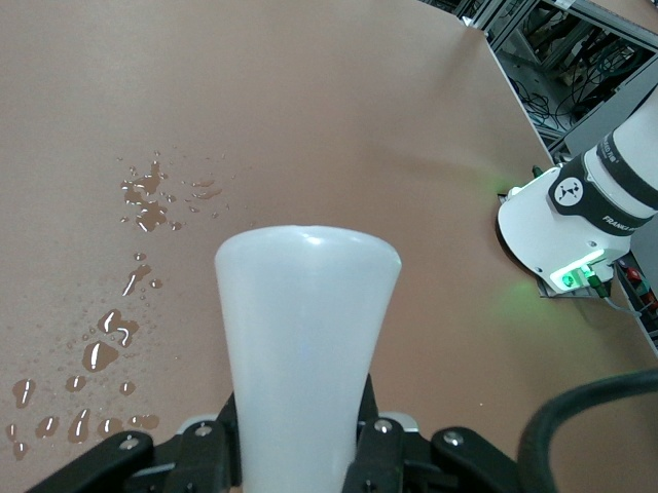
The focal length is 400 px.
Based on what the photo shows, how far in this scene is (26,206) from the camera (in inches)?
13.99

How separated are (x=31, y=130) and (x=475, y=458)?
1.571ft

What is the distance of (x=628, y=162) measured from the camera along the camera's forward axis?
447 millimetres

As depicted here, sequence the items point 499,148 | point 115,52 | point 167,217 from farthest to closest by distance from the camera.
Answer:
point 499,148, point 115,52, point 167,217

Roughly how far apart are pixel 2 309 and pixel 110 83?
0.29m

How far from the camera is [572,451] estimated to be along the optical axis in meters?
0.46

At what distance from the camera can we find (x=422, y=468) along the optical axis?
105 millimetres

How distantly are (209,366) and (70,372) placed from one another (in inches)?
4.12

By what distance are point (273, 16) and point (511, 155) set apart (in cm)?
49.2

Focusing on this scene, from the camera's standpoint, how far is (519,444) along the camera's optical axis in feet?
0.44

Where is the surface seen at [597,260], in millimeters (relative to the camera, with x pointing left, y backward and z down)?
(-375, -555, 17)

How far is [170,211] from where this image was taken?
0.41 m

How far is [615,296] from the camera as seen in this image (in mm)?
649

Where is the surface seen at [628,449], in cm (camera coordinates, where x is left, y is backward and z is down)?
(-37.0, -49.1, 25.1)

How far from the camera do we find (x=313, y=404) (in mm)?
122

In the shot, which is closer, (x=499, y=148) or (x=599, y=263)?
(x=599, y=263)

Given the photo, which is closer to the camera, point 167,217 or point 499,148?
point 167,217
